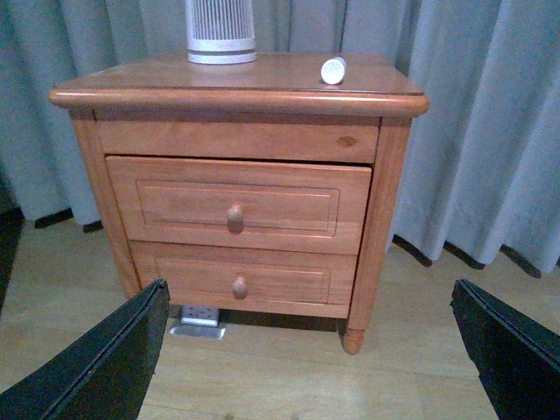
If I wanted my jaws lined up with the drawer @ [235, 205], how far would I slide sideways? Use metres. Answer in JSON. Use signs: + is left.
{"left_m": 0.074}

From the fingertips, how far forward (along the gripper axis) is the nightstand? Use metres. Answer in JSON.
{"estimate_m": 0.355}

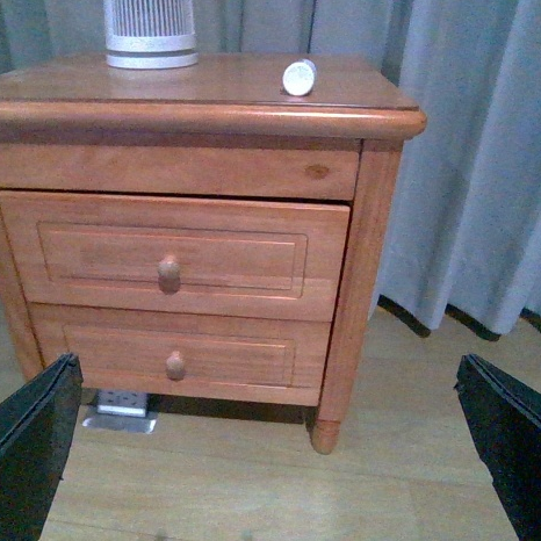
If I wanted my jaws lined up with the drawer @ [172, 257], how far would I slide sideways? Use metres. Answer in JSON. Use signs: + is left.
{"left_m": 0.071}

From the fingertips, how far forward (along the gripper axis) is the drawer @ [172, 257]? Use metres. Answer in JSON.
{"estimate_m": 0.371}

